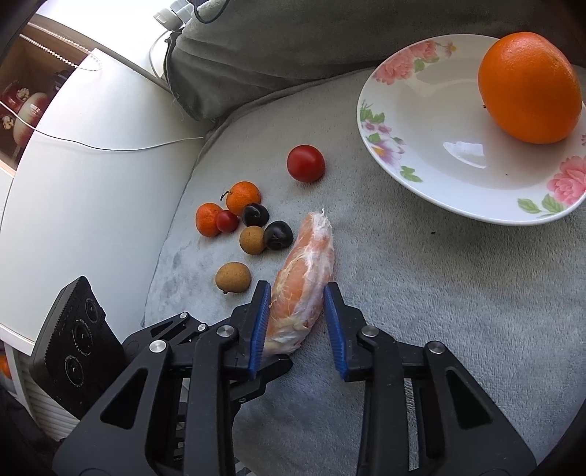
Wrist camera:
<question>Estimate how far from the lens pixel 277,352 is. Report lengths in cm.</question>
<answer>11.5</answer>
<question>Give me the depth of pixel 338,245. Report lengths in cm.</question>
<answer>14.8</answer>
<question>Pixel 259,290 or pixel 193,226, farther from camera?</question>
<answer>pixel 193,226</answer>
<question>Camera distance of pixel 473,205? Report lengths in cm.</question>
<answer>7.6</answer>
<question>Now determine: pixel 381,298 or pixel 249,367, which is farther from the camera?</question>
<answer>pixel 381,298</answer>
